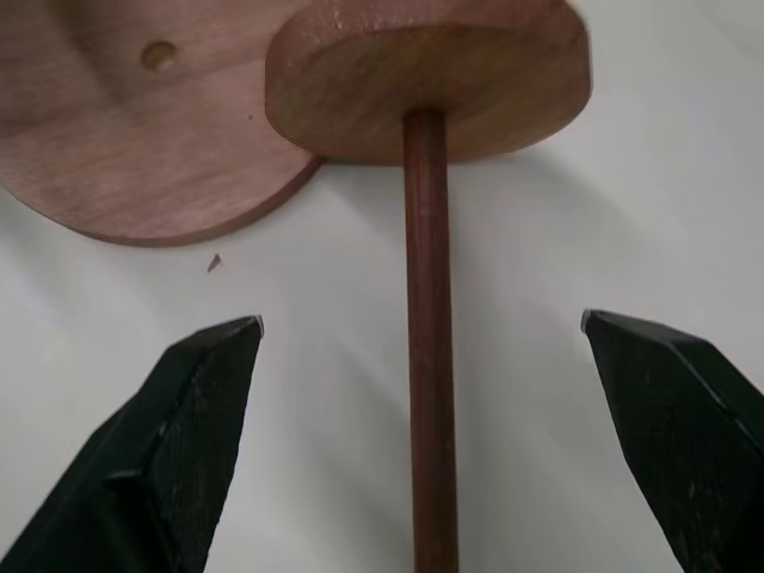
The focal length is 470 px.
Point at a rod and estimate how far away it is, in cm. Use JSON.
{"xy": [430, 359], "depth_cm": 11.7}
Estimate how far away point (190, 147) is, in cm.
16.9
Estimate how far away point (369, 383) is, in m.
0.159
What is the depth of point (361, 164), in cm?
17.7
